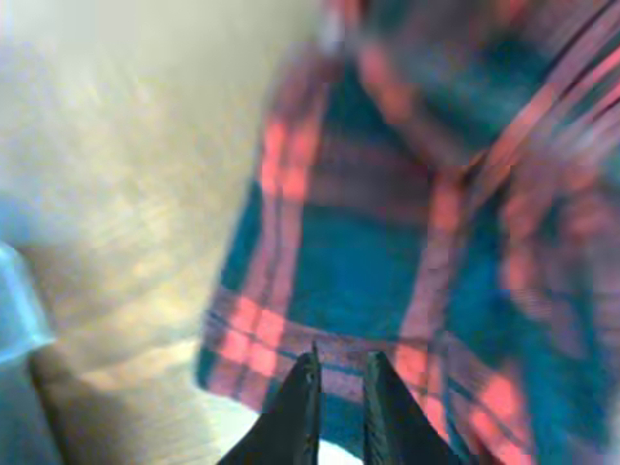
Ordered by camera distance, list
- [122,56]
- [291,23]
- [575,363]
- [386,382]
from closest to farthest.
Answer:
1. [386,382]
2. [575,363]
3. [291,23]
4. [122,56]

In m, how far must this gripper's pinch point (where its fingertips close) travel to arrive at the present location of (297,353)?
0.123

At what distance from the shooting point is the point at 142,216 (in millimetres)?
245

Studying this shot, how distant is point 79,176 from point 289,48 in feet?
0.479

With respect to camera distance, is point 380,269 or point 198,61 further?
point 198,61

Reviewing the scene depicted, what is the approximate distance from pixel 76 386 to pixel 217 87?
0.195 metres

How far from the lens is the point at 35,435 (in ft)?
0.824

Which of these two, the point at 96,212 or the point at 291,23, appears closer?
the point at 291,23

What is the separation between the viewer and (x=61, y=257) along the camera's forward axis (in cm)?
26.3

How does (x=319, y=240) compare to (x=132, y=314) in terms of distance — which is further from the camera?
(x=132, y=314)

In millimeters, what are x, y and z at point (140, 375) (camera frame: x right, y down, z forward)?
(-96, 82, 247)

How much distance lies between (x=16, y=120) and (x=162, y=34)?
0.112 metres

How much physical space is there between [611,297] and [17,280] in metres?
0.311

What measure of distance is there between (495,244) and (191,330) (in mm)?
164

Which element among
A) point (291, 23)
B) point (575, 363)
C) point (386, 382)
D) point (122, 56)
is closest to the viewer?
point (386, 382)

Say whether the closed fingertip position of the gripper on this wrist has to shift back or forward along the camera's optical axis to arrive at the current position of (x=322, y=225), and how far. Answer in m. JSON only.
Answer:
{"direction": "forward", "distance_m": 0.111}

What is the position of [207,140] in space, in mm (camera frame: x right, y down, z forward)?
(-55, -50, 232)

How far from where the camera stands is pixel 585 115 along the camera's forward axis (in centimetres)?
14.9

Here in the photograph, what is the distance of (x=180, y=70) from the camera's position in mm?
237

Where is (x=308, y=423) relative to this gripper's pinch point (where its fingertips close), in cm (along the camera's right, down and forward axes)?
(-0.7, -0.3, -2.6)

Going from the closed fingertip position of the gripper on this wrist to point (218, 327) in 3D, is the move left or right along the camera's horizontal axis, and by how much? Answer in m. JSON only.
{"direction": "left", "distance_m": 0.055}

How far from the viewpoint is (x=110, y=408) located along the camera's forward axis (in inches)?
9.95

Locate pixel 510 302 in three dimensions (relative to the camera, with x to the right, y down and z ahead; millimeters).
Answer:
(87, 31, 176)

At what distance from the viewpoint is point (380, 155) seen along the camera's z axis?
0.640 ft

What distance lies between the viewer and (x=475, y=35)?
170mm

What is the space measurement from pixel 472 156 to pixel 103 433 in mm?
256

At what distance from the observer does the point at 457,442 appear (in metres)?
0.184
